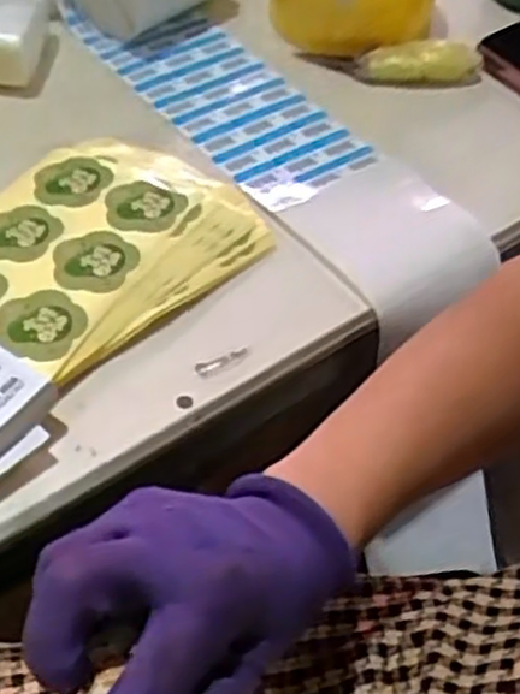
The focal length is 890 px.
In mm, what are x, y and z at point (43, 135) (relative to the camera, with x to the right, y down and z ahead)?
(-165, -158, 691)

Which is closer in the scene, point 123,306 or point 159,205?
point 123,306

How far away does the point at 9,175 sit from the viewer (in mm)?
674

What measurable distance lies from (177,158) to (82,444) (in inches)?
9.93

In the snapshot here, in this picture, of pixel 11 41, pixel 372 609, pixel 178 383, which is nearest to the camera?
pixel 372 609

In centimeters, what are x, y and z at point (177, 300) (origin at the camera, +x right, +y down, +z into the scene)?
(-5.2, -2.8, 56.5)

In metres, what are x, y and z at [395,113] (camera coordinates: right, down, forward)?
(0.101, -0.174, 0.713)

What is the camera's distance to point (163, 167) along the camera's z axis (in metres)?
0.640

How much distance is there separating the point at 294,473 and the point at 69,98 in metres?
0.446

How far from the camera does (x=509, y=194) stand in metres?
0.655

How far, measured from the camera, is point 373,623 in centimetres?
45.0

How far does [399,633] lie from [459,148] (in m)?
0.388

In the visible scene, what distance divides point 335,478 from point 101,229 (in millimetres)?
269

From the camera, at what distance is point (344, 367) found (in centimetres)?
59.0

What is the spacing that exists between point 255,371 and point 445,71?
0.338 meters

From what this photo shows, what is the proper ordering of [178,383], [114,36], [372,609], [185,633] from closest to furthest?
[185,633]
[372,609]
[178,383]
[114,36]

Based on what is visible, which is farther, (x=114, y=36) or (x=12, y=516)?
(x=114, y=36)

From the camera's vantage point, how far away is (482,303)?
48.2cm

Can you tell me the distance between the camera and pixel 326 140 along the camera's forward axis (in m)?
0.692

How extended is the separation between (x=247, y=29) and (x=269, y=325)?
0.328 meters

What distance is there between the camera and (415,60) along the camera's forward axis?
29.08 inches

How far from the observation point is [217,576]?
311mm

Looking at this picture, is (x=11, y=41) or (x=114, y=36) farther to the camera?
(x=114, y=36)
